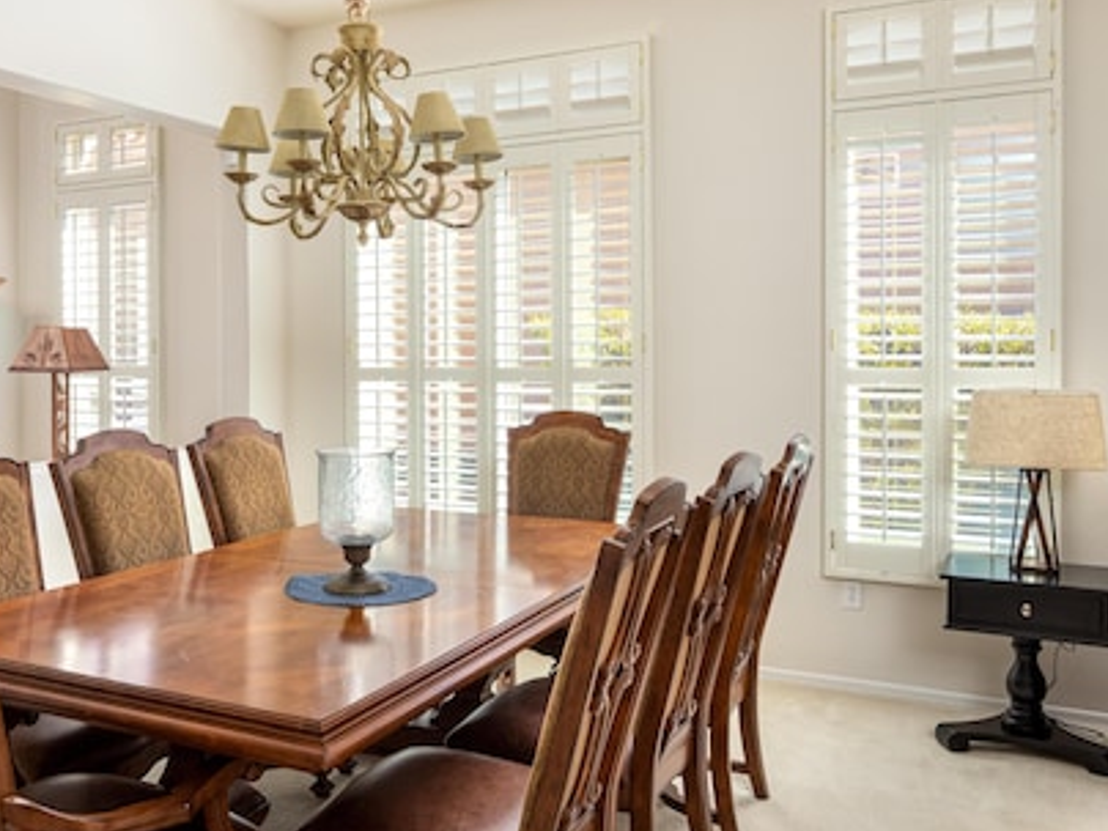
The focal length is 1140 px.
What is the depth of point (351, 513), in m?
2.598
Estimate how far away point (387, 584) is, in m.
2.680
